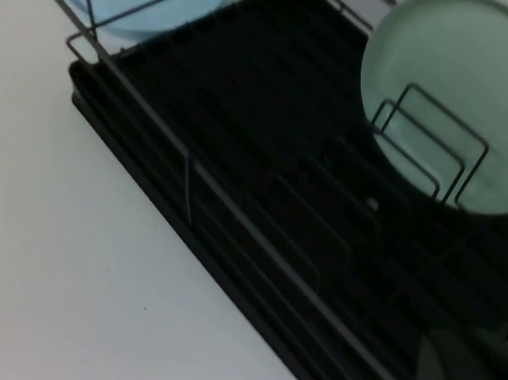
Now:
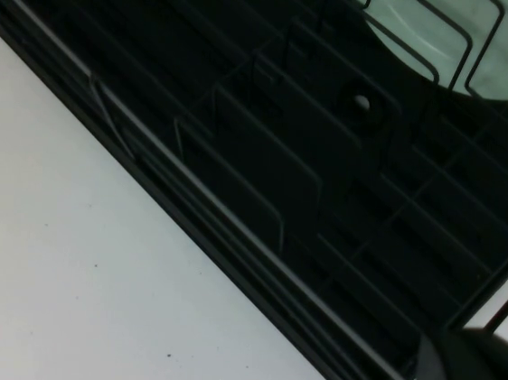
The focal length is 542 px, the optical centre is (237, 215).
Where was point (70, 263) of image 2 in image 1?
[117, 302]
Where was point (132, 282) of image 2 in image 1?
[167, 324]
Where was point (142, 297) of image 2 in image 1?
[174, 338]
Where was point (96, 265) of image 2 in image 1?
[138, 307]
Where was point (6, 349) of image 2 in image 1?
[53, 370]
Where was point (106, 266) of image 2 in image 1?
[147, 309]
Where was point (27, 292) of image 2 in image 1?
[77, 323]
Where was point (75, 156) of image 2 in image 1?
[132, 216]
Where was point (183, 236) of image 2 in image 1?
[213, 291]
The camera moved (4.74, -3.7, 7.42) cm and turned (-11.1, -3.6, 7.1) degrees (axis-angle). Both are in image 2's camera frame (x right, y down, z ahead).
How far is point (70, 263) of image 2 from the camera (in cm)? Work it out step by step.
Match in image 1: (117, 302)
Lens distortion: small
Corrected for the turn = (117, 302) rotated by (11.1, 3.6, -7.1) degrees = (159, 208)
Parallax in x = 159 - 70 = 89 px
Pixels from centre = 159 - 237 = -78 px
Depth = (focal length * move right - pixels from centre * move ahead) / parallax = (542 * 4.74 - (-78) * 7.42) / 89 = (2569.08 - (-578.76)) / 89 = 3147.84 / 89 = 35.4 cm
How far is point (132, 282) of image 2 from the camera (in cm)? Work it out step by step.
Match in image 1: (167, 324)
Lens distortion: small
Corrected for the turn = (167, 324) rotated by (11.1, 3.6, -7.1) degrees = (210, 223)
Parallax in x = 210 - 132 = 78 px
Pixels from centre = 210 - 237 = -27 px
Depth = (focal length * move right - pixels from centre * move ahead) / parallax = (542 * 4.74 - (-27) * 7.42) / 78 = (2569.08 - (-200.34)) / 78 = 2769.42 / 78 = 35.5 cm
